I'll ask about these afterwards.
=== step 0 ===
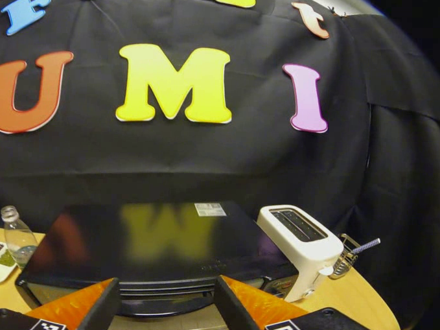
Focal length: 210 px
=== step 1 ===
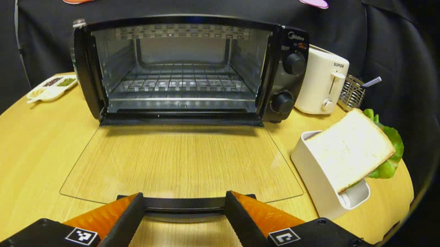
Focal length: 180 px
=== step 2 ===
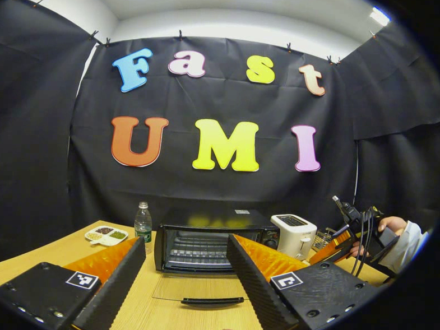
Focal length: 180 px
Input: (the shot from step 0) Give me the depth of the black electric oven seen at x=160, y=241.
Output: 224 mm
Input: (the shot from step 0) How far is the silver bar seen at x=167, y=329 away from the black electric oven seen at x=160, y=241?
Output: 144 mm
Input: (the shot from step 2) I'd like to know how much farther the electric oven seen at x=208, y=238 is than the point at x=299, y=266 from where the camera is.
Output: 521 mm
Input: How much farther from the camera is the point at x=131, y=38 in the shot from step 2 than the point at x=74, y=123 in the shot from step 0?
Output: 421 mm
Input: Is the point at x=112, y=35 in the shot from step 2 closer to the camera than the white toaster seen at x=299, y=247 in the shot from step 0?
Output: no
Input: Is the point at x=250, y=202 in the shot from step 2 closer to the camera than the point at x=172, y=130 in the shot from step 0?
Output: no
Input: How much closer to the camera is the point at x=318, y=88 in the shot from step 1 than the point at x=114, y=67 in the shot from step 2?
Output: 508 mm
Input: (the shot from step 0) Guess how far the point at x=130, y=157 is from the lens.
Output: 530 mm
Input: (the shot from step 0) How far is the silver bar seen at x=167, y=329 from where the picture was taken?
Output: 181 mm
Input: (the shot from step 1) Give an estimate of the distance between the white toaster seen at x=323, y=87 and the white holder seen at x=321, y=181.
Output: 223 mm
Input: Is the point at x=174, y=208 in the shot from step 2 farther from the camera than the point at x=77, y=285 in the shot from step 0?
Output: yes
